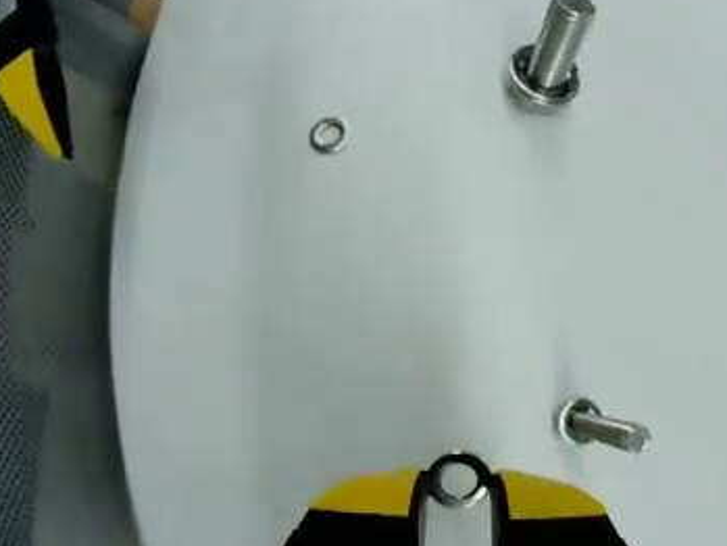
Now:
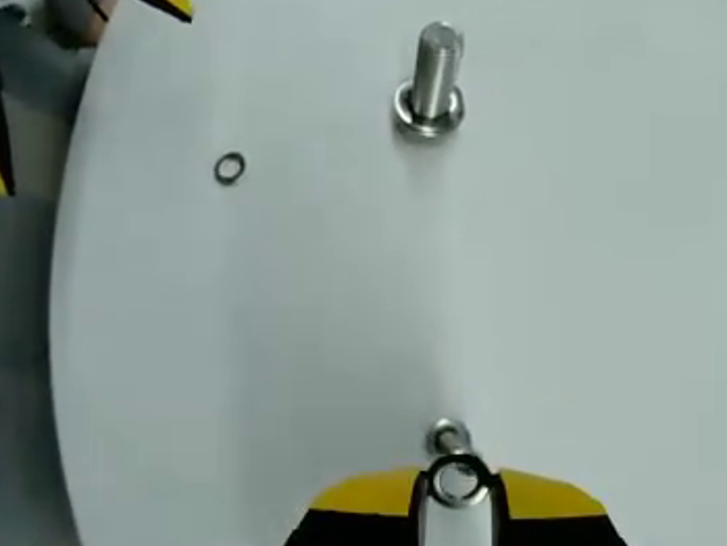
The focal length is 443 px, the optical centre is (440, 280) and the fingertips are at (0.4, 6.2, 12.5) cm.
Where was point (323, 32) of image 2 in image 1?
[417, 1]
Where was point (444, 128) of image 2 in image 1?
[560, 98]
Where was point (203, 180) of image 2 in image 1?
[296, 147]
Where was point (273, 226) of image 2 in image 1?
[381, 196]
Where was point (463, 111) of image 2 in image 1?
[577, 82]
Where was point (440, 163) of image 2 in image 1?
[556, 134]
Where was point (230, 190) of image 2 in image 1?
[328, 159]
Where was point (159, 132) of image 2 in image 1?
[239, 99]
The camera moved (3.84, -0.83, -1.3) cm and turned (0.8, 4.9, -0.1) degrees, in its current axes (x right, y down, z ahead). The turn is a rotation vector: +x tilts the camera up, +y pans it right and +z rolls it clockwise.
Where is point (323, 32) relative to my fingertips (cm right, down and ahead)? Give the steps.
In image 1: (417, 1)
Lens distortion: too large to triangulate
Depth: about 23.3 cm
Right of the camera: about -7.1 cm
Down from the camera: about -15.2 cm
From the fingertips = (right, down, depth) - fingertips = (-7.1, -15.2, 23.3) - (0.4, 6.2, 12.5) = (-7.5, -21.4, 10.8) cm
Is that point where the fingertips would close? no
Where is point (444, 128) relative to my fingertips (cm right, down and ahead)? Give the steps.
In image 1: (560, 98)
Lens distortion: too large to triangulate
Depth: about 20.8 cm
Right of the camera: about 0.2 cm
Down from the camera: about -7.5 cm
From the fingertips = (right, down, depth) - fingertips = (0.2, -7.5, 20.8) - (0.4, 6.2, 12.5) = (-0.2, -13.7, 8.3) cm
Is that point where the fingertips would close? no
